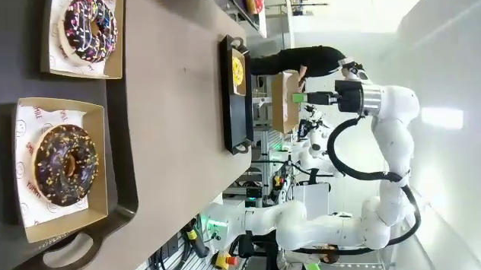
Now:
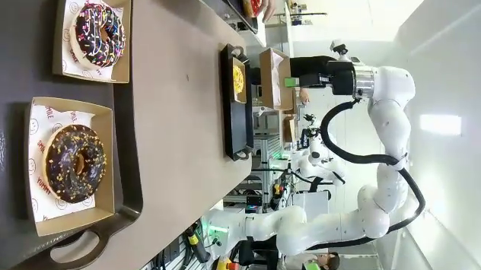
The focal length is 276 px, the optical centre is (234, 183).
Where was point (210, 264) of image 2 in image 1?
[209, 258]
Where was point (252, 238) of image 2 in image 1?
[251, 232]
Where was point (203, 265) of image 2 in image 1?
[202, 259]
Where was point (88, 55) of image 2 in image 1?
[78, 50]
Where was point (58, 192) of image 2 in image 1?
[48, 196]
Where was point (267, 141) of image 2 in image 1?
[267, 133]
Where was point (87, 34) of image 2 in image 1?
[75, 29]
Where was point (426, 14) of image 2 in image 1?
[428, 7]
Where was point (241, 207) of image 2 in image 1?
[241, 199]
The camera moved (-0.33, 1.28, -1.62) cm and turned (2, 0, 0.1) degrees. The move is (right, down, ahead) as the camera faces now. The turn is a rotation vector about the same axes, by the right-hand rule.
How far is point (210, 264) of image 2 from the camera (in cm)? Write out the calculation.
Same point in image 1: (209, 258)
Lens distortion: small
Corrected for the turn = (209, 258) rotated by (-2, 0, -0.1) degrees = (209, 268)
Shift in y = 268 - 264 = 4 px, too small to triangulate
Estimated depth: about 117.2 cm
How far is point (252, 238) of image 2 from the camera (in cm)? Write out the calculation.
Same point in image 1: (251, 232)
Lens distortion: small
Corrected for the turn = (251, 232) rotated by (-2, 0, -0.1) degrees = (251, 242)
Shift in y = 242 - 238 = 4 px, too small to triangulate
Estimated depth: about 110.0 cm
